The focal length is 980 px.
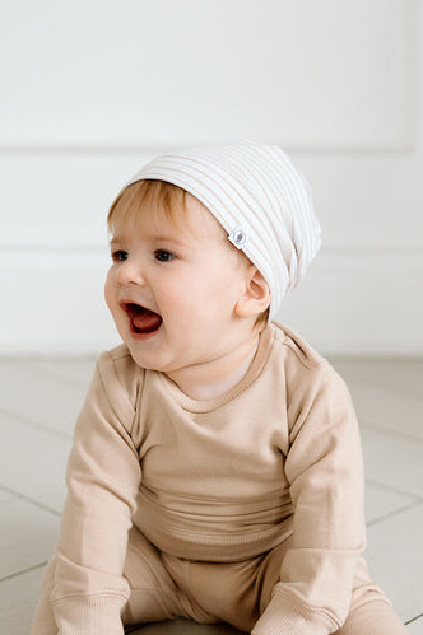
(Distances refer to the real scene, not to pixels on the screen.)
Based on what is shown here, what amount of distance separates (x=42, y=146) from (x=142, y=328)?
45.1 inches

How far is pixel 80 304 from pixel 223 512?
1.11 m

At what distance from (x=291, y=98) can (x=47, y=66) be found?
0.47 meters

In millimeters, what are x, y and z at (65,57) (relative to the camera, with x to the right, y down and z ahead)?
(-280, -497, 1901)

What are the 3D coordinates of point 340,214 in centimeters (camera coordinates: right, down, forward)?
(25, -20, 194)

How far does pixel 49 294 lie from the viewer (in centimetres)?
198

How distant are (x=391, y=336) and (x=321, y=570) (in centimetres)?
121

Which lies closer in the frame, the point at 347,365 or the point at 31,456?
the point at 31,456

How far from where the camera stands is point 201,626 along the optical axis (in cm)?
98

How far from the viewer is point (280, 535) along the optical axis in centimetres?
94

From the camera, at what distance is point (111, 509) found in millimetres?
876

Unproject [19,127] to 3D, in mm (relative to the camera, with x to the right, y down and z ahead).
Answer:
(-374, -369, 1927)

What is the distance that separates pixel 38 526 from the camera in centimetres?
120

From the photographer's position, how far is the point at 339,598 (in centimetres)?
83

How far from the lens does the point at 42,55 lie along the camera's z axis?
6.24 ft

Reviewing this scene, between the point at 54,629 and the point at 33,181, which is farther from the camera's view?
the point at 33,181

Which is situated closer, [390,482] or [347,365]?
[390,482]

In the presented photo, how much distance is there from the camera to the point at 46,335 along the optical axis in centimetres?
200

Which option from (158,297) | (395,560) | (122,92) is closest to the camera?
(158,297)

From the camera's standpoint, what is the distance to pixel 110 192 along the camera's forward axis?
194cm

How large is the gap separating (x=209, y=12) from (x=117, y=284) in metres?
1.18

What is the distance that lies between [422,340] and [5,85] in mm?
962

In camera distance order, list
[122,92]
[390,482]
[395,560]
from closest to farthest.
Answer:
[395,560], [390,482], [122,92]
